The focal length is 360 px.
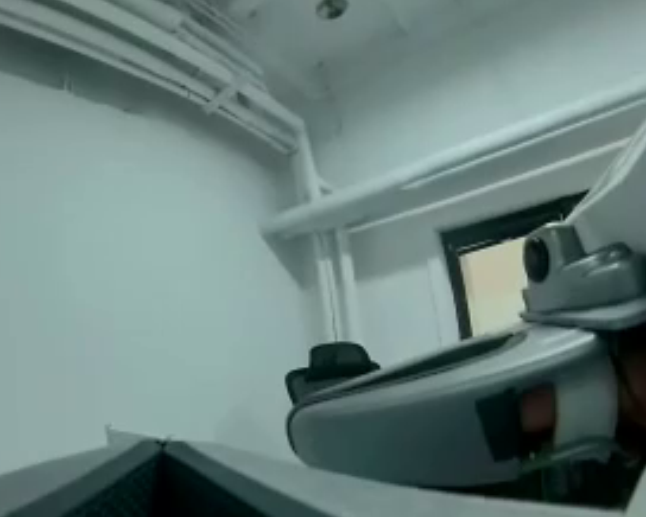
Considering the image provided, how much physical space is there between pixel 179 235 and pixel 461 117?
182.3 centimetres

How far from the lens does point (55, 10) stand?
1026mm

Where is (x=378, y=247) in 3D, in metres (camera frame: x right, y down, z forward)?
(0.364, -0.069, 2.508)

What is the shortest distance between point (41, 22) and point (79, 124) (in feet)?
1.634

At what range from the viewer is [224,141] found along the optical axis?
2.301 metres

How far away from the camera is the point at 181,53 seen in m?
1.524

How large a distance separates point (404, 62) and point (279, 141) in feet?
3.289

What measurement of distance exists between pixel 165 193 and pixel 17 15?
3.584 ft

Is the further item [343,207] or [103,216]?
[343,207]

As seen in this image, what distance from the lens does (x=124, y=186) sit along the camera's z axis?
4.767 feet

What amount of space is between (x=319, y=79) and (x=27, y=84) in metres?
1.994

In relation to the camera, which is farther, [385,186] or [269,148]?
[269,148]

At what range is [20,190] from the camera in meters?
0.983

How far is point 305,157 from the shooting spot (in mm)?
2437

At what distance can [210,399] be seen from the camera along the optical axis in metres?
1.559

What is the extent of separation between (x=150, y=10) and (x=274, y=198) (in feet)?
5.112

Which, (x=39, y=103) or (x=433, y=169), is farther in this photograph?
(x=433, y=169)

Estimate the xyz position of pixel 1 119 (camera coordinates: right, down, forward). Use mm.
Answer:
(-1212, -599, 972)

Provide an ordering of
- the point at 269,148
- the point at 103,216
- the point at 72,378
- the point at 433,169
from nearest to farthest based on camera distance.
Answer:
the point at 72,378
the point at 103,216
the point at 433,169
the point at 269,148

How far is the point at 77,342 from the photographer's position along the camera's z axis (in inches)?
41.01

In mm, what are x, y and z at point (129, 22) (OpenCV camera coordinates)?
(-742, -1072, 1248)

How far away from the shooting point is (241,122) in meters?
2.114

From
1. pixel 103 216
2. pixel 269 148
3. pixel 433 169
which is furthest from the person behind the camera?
pixel 269 148
